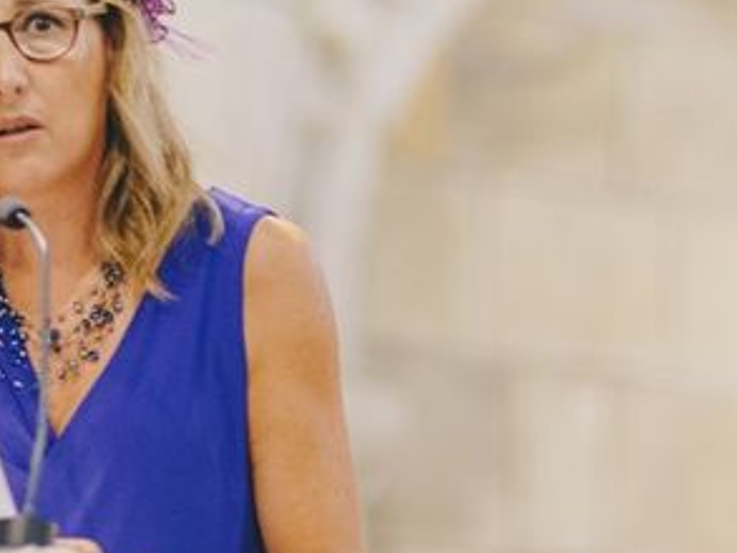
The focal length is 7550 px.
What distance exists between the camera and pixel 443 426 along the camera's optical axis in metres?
12.3

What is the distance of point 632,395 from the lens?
12701 millimetres

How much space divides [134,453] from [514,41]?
7982 mm

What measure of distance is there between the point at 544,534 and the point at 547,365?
0.30 meters

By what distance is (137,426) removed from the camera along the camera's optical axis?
15.7 feet

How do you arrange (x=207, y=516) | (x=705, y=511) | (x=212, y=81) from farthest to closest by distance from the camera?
1. (x=705, y=511)
2. (x=212, y=81)
3. (x=207, y=516)

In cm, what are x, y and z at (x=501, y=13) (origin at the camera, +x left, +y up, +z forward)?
(-22, 44, 1268)

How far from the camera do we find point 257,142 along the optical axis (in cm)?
1109

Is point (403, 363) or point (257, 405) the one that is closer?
point (257, 405)

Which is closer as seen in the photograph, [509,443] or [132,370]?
[132,370]

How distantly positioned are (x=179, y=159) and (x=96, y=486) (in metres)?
0.31

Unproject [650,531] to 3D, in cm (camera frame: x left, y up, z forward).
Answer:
(-47, -43, 1264)

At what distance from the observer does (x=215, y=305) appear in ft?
16.1

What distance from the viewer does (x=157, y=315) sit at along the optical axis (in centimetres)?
487

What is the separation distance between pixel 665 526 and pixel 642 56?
0.83m

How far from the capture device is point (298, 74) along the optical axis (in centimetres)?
1142

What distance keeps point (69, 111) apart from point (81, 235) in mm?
134

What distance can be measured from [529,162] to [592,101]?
0.74 feet

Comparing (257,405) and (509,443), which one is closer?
(257,405)

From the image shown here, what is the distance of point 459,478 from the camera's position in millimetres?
12258

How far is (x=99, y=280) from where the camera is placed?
492 centimetres

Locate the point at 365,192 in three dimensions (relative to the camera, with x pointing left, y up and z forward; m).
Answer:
(0.00, 0.13, 11.64)

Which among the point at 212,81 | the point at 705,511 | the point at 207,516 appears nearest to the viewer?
the point at 207,516
